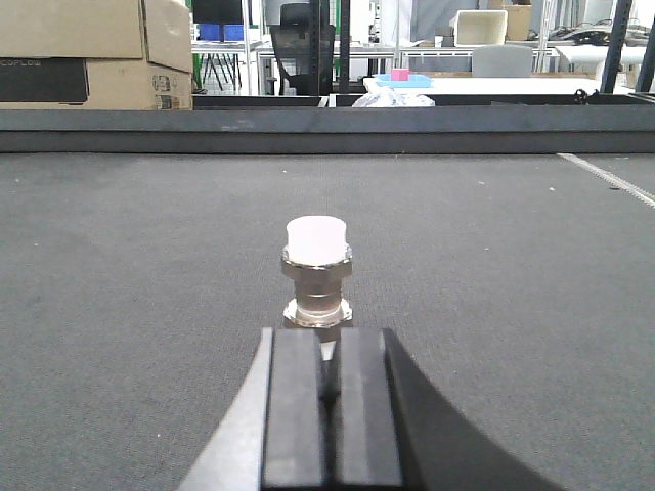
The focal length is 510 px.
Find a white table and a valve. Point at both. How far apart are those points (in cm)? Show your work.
White table: pixel (491, 84), depth ≈ 224.6 cm
Valve: pixel (316, 275), depth ≈ 31.3 cm
Difference in the image plane ≈ 99.3 cm
Depth difference = 224.6 − 31.3 = 193.3 cm
Distance = √(difference in the image plane² + depth difference²) = √(99.3² + 193.3²) = 217.3 cm
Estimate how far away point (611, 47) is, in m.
1.773
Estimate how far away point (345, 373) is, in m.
0.094
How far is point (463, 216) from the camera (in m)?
0.630
